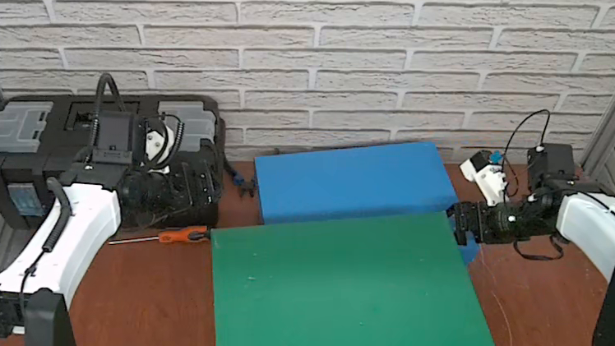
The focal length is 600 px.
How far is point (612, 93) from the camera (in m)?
1.141
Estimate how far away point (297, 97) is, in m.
1.150
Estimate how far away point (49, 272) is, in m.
0.545
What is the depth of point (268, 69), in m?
1.104
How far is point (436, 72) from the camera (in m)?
1.107
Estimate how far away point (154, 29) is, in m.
1.039
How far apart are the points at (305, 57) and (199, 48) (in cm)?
19.2
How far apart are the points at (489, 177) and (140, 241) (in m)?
0.613
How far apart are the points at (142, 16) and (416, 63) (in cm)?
49.5
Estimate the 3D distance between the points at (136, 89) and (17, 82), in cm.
21.9
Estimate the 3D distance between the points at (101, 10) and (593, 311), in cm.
98.2
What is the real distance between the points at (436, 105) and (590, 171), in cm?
37.3
